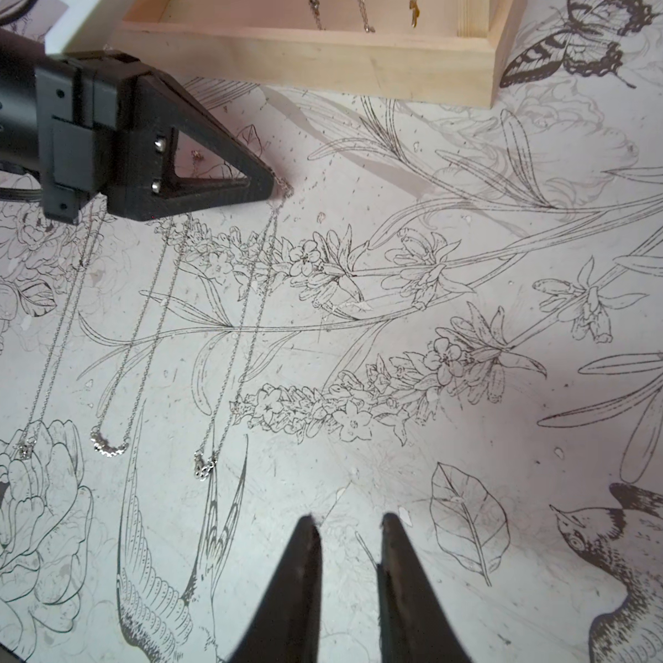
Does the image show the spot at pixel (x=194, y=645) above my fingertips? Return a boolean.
false
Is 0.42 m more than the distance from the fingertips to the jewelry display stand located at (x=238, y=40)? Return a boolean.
true
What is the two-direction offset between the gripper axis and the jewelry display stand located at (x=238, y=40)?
left by 0.071 m, then up by 0.134 m
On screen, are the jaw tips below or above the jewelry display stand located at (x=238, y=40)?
below
